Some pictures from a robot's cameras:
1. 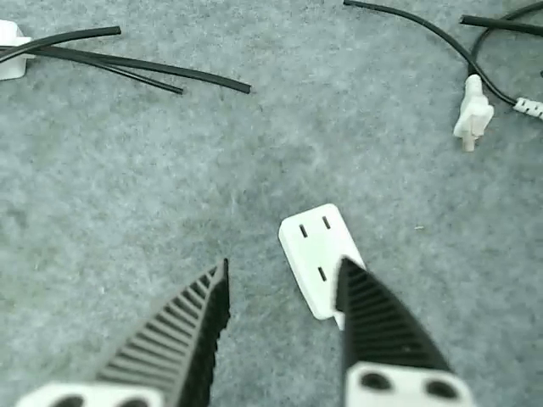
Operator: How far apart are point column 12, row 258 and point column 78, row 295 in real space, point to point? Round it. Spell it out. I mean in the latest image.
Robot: four centimetres
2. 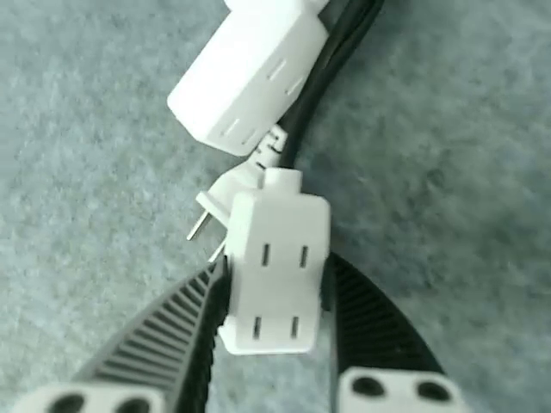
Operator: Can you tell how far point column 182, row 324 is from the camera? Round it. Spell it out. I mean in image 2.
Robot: nine centimetres
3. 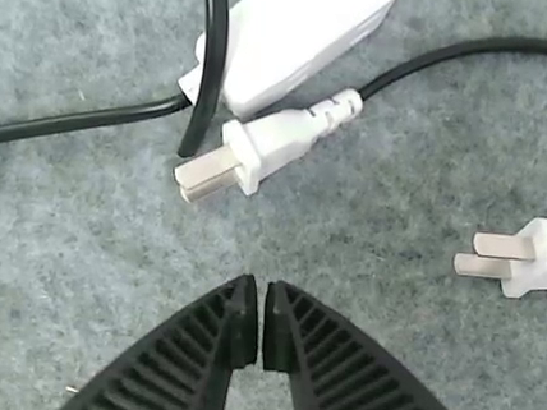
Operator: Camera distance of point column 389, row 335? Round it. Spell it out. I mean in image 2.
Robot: nine centimetres
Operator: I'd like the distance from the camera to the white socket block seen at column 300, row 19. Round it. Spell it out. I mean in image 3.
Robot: thirteen centimetres
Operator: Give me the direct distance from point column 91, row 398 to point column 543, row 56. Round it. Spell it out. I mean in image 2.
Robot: sixteen centimetres
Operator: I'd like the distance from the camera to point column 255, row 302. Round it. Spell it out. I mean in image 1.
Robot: twenty centimetres
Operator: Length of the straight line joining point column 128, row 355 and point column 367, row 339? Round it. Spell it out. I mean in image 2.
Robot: five centimetres
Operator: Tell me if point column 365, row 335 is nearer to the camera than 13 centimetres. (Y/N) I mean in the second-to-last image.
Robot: Y
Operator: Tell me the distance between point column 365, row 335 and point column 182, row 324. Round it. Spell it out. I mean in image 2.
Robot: four centimetres
